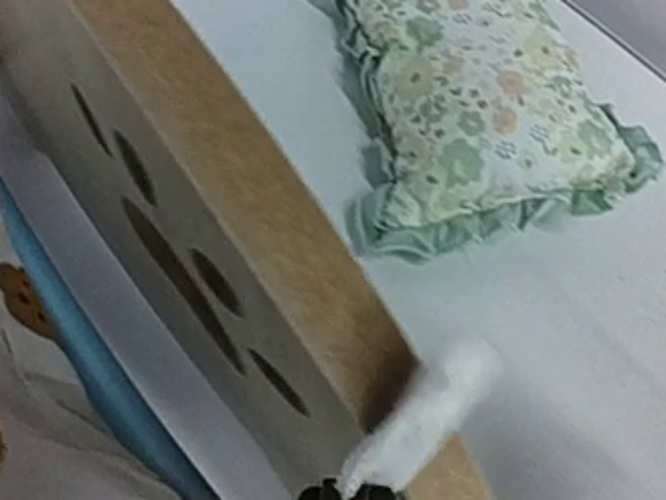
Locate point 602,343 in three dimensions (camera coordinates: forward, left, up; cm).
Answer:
(35.7, -14.6, -5.4)

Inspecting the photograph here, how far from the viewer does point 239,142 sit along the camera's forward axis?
0.09m

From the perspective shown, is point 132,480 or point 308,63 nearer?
point 132,480

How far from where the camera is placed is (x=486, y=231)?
14.71 inches

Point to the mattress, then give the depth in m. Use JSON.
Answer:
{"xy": [79, 328], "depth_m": 0.231}

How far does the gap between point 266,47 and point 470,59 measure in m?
0.15

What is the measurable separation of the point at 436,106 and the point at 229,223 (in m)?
0.30

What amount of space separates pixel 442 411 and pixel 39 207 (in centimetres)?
33.5

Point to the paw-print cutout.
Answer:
(134, 167)

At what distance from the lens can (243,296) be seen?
3.88 inches

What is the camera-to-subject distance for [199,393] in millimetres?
322

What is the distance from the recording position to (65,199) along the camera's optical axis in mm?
369

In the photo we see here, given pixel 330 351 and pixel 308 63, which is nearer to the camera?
pixel 330 351

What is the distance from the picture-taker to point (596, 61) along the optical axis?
479mm

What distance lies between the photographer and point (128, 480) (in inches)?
6.86

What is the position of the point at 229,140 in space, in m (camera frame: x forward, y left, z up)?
(0.086, 0.013, 0.014)

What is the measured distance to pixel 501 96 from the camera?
0.35 meters

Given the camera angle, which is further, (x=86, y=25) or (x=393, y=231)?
(x=393, y=231)

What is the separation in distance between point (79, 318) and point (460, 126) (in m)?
0.22
